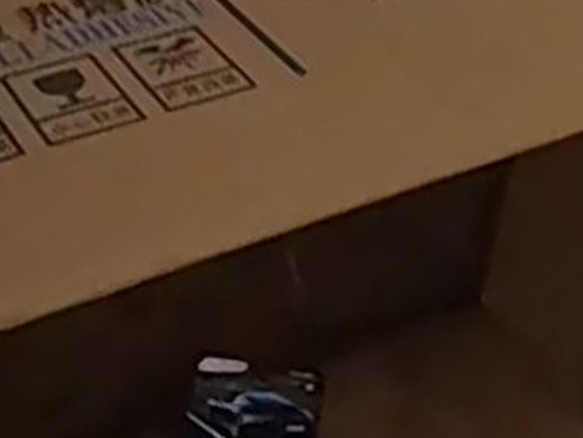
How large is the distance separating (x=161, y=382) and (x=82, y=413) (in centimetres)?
4.6

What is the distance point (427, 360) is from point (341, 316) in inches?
2.31

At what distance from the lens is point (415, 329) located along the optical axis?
0.685 meters

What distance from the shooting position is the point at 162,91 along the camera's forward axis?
19.73 inches

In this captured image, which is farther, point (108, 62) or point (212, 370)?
point (212, 370)

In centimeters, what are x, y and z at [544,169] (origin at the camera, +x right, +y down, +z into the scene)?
(13.6, -2.6, 63.5)

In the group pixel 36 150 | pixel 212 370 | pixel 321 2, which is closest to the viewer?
pixel 36 150

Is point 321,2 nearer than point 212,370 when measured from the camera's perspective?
Yes

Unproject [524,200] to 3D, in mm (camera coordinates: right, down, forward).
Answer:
(128, -10, 647)

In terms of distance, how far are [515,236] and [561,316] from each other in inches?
2.03

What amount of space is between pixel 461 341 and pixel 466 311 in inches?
0.73

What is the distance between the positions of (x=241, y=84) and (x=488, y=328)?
251 millimetres

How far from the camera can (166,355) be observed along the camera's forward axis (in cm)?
62.9

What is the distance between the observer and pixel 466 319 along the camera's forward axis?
0.685m

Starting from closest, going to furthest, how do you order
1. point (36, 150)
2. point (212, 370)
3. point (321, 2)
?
point (36, 150) < point (321, 2) < point (212, 370)

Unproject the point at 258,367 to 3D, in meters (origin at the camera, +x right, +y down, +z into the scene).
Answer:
(-0.019, 0.084, 0.664)

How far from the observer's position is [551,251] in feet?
2.105

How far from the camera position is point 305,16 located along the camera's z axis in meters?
0.553

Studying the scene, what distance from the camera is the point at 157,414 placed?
0.637 metres

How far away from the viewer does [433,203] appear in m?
0.654

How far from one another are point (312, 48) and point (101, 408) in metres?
0.229

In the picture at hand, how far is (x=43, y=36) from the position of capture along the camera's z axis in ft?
1.781
